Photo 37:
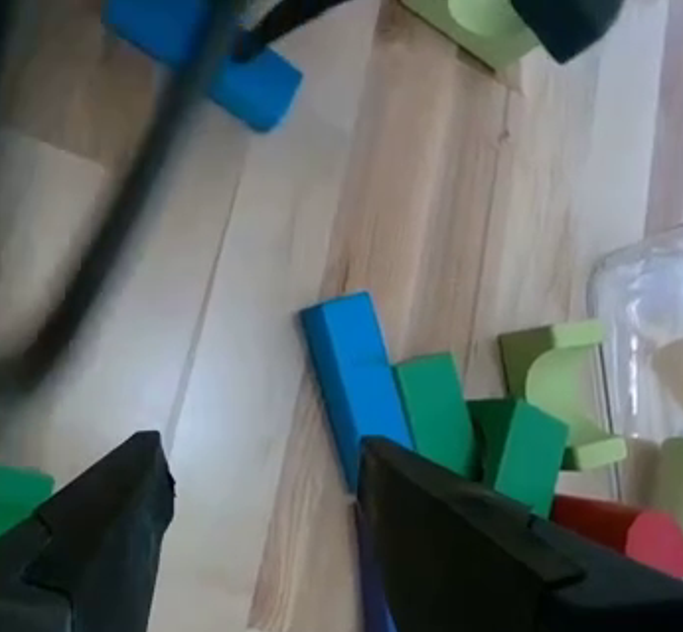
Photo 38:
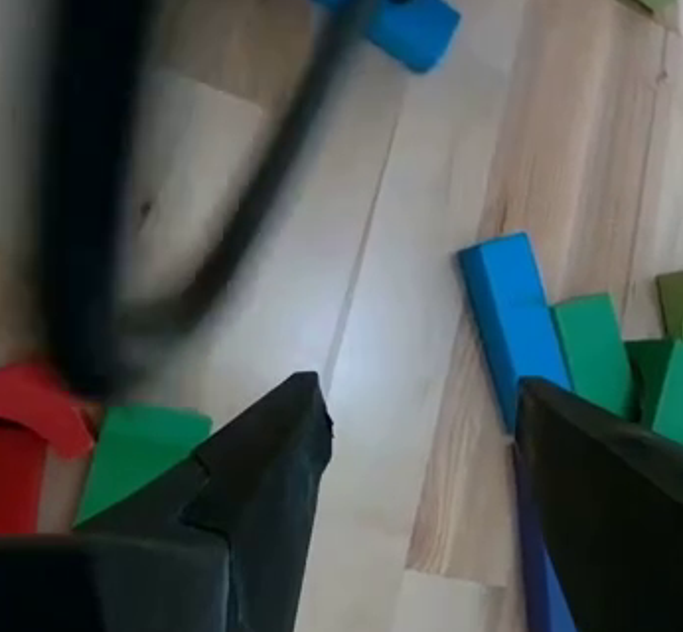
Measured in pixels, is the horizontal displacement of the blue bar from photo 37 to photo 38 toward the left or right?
Right
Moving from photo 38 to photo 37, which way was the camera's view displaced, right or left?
Right
